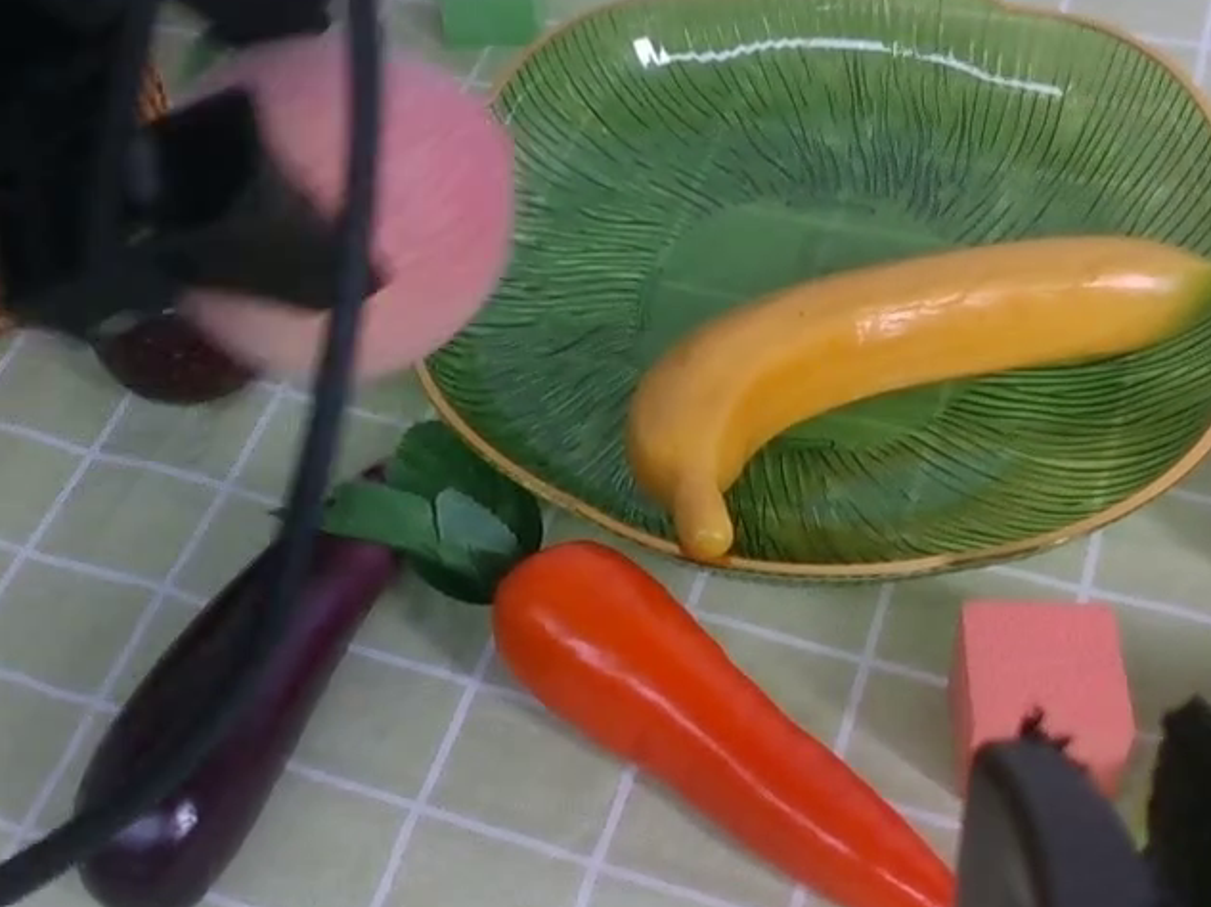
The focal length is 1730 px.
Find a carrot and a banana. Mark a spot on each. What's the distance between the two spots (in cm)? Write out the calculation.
Carrot: at (609, 647), depth ≈ 43.2 cm
Banana: at (1034, 303), depth ≈ 47.3 cm
Gap in the image plane ≈ 14.9 cm
Depth gap = 47.3 - 43.2 = 4.1 cm
Straight-line distance = √(gap in the image plane² + depth gap²) = √(14.9² + 4.1²) = 15.5 cm
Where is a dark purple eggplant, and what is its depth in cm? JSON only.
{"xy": [150, 877], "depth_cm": 41.5}
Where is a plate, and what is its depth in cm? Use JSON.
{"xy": [814, 121], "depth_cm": 57.9}
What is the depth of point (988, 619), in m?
0.420
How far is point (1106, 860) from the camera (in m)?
0.094
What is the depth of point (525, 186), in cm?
56.4
